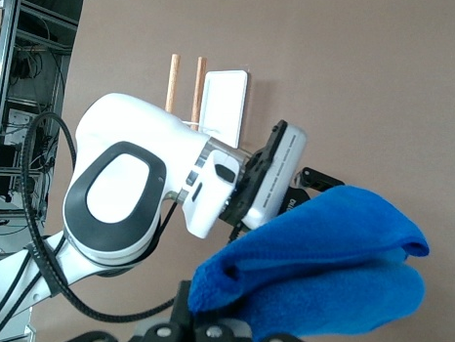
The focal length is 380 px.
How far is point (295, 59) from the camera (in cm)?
69.4
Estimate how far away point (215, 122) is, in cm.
79.5
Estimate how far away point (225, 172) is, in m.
0.356
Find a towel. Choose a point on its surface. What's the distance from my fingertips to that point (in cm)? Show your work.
Where the fingertips would meet: pixel (201, 304), depth ≈ 16.4 cm
Towel: pixel (322, 270), depth ≈ 16.7 cm
Forward = object depth − fingertip depth = 16.7 − 16.4 = 0.3 cm
Right of the fingertips ≈ 5.4 cm
Down from the fingertips ≈ -1.4 cm
Straight-line distance = √(forward² + right² + down²) = √(0.3² + 5.4² + (-1.4)²) = 5.6 cm
